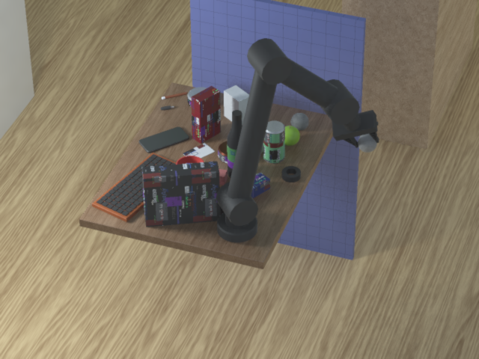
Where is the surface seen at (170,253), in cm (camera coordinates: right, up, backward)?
(-25.0, -26.8, -595.4)

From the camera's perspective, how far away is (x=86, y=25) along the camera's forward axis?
280.13 inches

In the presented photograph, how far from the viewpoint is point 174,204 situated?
482.2 centimetres

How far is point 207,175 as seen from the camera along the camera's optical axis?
4.769m

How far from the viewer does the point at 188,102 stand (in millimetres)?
5328

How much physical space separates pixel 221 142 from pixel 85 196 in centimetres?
117.1

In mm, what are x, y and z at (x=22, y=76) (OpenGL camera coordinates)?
(-861, 409, -6561)

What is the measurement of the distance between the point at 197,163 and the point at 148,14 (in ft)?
8.156

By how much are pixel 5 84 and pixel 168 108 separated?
1.311 m

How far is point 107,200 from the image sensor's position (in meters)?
4.932

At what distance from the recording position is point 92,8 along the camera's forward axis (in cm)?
722.1

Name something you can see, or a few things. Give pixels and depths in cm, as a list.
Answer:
- card (200,151): 514.4 cm
- can (274,142): 503.8 cm

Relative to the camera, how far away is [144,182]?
4.755m

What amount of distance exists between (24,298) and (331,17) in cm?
148.0

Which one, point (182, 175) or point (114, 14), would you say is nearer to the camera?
point (182, 175)

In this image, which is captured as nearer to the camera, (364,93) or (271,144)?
(271,144)

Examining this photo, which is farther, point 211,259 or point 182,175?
point 211,259

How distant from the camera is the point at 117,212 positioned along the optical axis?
489.3 cm
